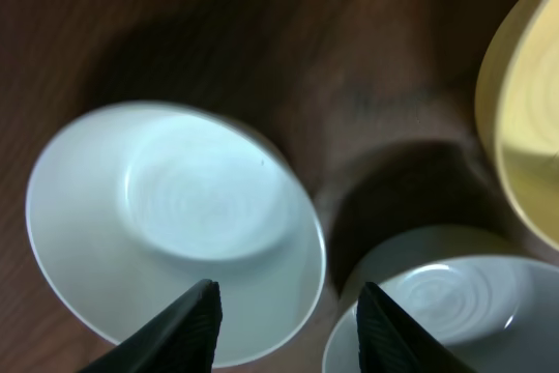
### Is the white cup @ (169, 205)'s pixel x-coordinate less than half the image width?
yes

### Rotate this picture by 180°. Which side is the white cup @ (169, 205) on relative to the yellow cup @ (549, 76), right or left?
right

